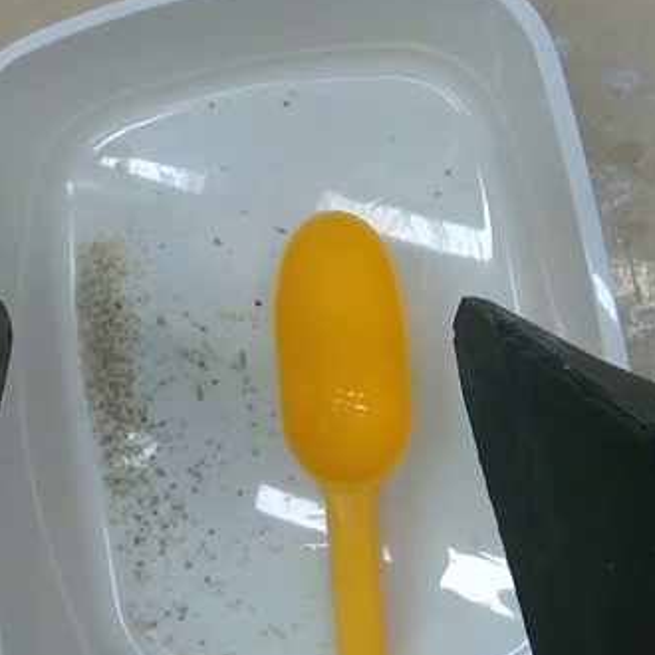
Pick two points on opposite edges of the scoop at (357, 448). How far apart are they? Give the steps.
True span ≈ 4.8 cm
Edge pixels: (295, 454), (404, 445)
Span in pixels = √((404 − 295)² + (454 − 445)²) = 109 px
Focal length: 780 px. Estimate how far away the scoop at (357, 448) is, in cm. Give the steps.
Distance from the camera = focal length × true span / span in pixels = 780 × 4.8 / 109 = 34.3 cm
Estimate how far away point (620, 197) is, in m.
0.374
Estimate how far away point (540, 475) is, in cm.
11.0
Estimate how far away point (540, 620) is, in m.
0.116
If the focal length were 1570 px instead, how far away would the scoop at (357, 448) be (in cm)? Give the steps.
Distance from the camera = focal length × true span / span in pixels = 1570 × 4.8 / 109 = 69.1 cm
